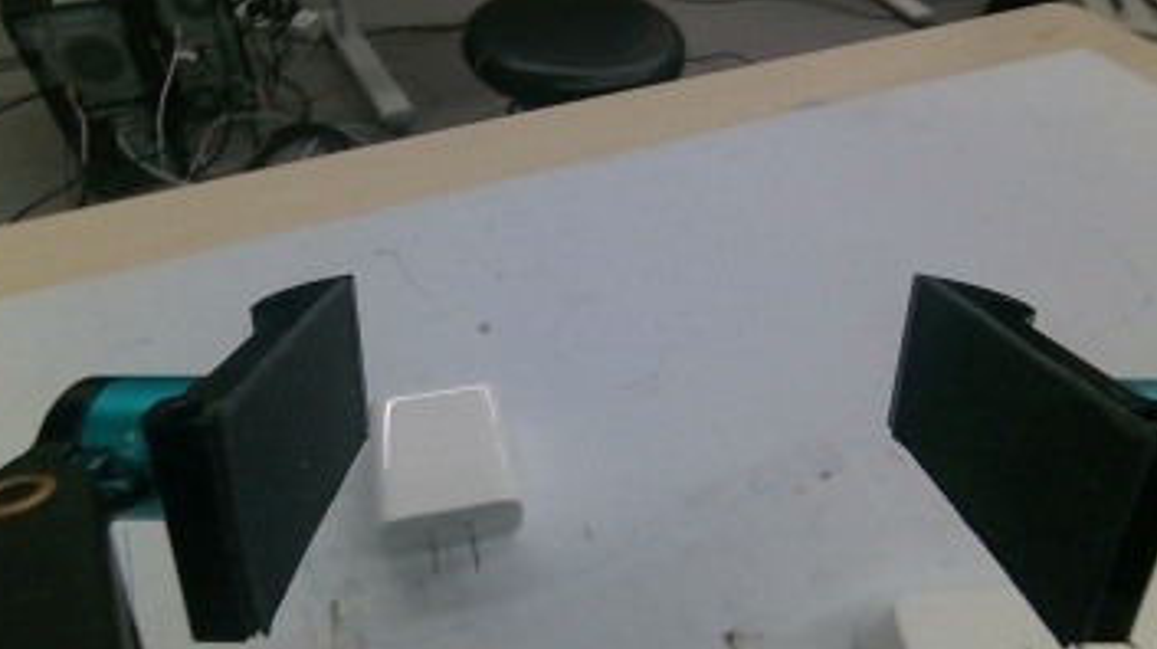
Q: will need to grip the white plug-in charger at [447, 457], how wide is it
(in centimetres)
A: About 4.5 centimetres
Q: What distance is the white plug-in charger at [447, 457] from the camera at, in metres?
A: About 0.238 metres
